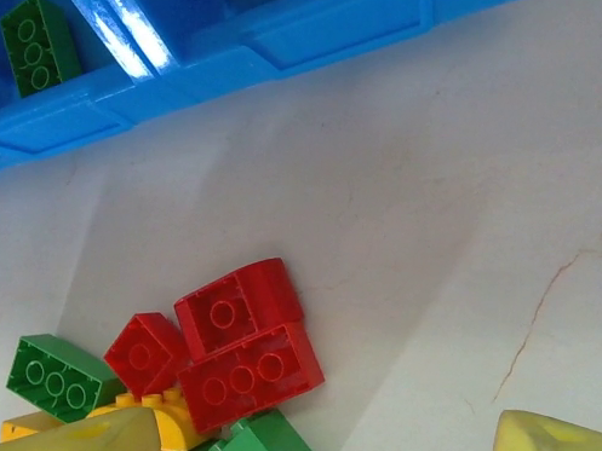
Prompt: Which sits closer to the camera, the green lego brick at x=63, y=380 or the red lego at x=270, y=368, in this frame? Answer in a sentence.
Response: I'd say the red lego.

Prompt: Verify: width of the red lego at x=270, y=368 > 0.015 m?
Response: Yes

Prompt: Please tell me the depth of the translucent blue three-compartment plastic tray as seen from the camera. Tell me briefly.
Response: Depth: 0.191 m.

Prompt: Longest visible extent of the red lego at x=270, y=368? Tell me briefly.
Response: Roughly 0.066 m.

